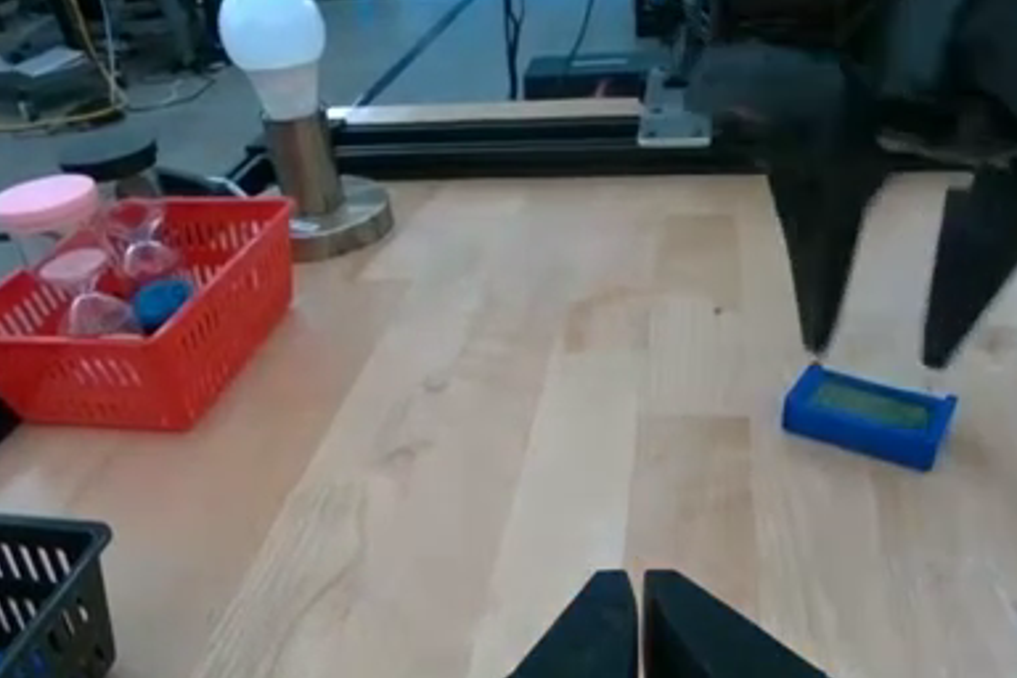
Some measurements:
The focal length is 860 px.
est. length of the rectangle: 0.063 meters
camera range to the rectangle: 0.356 meters
